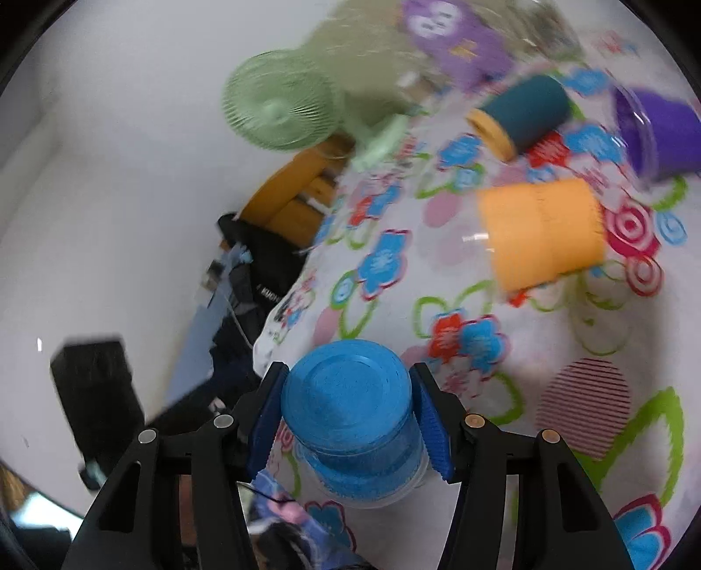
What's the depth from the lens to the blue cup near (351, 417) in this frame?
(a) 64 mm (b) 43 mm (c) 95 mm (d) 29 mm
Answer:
(c) 95 mm
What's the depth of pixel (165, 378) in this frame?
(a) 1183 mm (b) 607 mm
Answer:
(a) 1183 mm
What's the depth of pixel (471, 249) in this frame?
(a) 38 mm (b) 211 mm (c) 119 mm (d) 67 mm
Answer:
(b) 211 mm
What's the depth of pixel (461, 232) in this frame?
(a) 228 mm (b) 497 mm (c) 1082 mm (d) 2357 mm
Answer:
(a) 228 mm
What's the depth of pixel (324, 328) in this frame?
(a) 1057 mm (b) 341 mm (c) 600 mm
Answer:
(b) 341 mm
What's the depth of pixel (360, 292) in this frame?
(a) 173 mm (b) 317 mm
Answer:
(b) 317 mm
